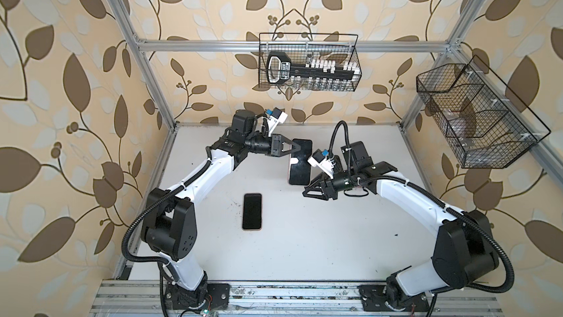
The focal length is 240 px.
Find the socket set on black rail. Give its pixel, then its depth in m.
(310, 75), 0.878 m
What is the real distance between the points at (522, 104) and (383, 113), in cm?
58.1
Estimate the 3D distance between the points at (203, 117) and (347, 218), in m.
0.819
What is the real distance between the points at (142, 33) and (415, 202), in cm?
104.1
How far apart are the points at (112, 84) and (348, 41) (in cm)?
85.8
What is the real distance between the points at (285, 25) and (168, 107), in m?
0.679
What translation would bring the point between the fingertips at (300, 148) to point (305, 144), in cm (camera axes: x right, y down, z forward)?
1.6, -1.3, 0.6
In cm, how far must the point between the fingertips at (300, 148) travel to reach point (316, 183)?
11.7
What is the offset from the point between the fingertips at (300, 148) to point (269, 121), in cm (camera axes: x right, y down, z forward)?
-9.6, -8.2, -1.4
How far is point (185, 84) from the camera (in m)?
1.088
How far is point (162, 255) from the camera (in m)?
0.522
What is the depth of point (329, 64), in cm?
82.5
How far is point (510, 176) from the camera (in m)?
0.715
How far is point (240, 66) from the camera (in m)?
1.011
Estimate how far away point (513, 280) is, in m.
0.395
